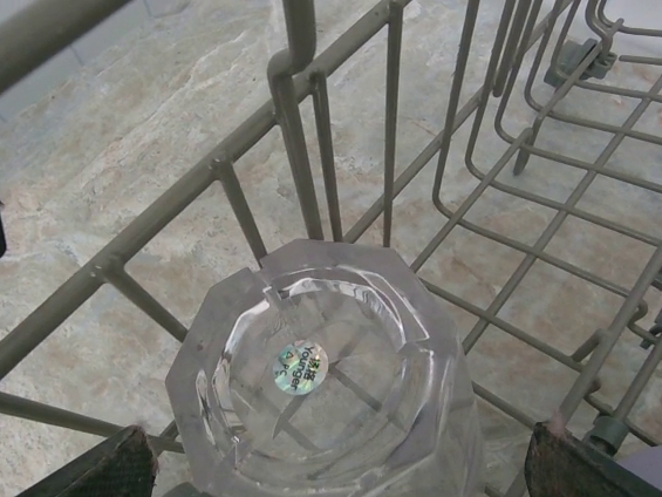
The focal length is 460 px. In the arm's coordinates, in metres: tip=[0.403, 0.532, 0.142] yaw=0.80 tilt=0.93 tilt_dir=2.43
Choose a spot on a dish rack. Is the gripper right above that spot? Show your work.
Dish rack: at (298, 46)
Spot straight below the gripper: (338, 449)
Offset right in the picture ≈ -0.003 m
Offset up in the picture ≈ 0.054 m
Picture right, in the arm's axes = (cos(yaw), sin(yaw)) = (cos(0.80), sin(0.80)) = (0.697, 0.717)
Picture up, in the arm's axes = (-sin(yaw), cos(yaw)) = (-0.717, 0.697)
Move = offset right × picture right + offset up × picture up = -0.003 × (0.697, 0.717) + 0.054 × (-0.717, 0.697) = (-0.041, 0.035) m
New position = tip + move = (0.403, 0.532) + (-0.041, 0.035) = (0.362, 0.567) m
Distance to move = √((-0.041)² + 0.035²) = 0.054 m
Lined up (within 0.02 m)? 0.054 ≥ 0.02, so no
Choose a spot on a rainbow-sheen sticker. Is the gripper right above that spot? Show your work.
Rainbow-sheen sticker: at (299, 366)
Spot straight below the gripper: (338, 449)
Offset right in the picture ≈ -0.009 m
Offset up in the picture ≈ 0.018 m
Picture right, in the arm's axes = (cos(yaw), sin(yaw)) = (cos(0.80), sin(0.80)) = (0.697, 0.717)
Picture up, in the arm's axes = (-sin(yaw), cos(yaw)) = (-0.717, 0.697)
Move = offset right × picture right + offset up × picture up = -0.009 × (0.697, 0.717) + 0.018 × (-0.717, 0.697) = (-0.019, 0.006) m
New position = tip + move = (0.403, 0.532) + (-0.019, 0.006) = (0.384, 0.538) m
Distance to move = √((-0.019)² + 0.006²) = 0.01992 m
Lined up (within 0.02 m)? 0.01992 < 0.02, so yes
